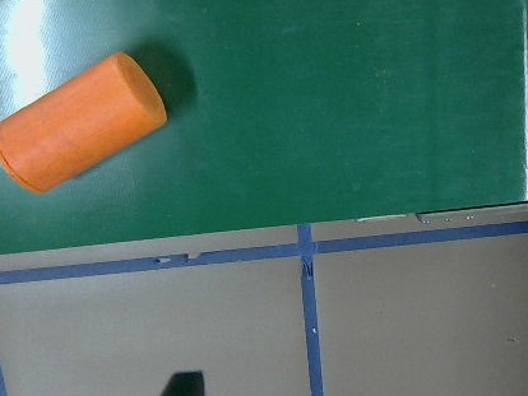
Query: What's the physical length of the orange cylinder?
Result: Maybe 3.6 in.
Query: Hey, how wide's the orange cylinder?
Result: About 1.8 in across.
